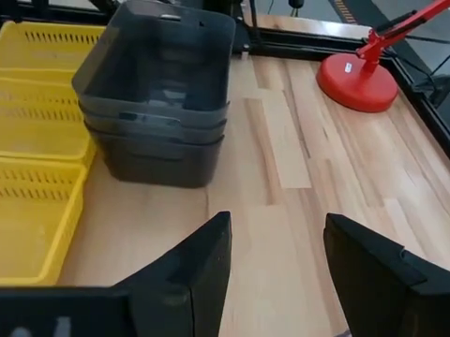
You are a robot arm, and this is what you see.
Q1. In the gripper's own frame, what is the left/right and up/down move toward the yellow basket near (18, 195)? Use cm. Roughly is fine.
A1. left: 25, then down: 8

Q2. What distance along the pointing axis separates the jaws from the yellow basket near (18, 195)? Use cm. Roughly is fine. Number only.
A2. 19

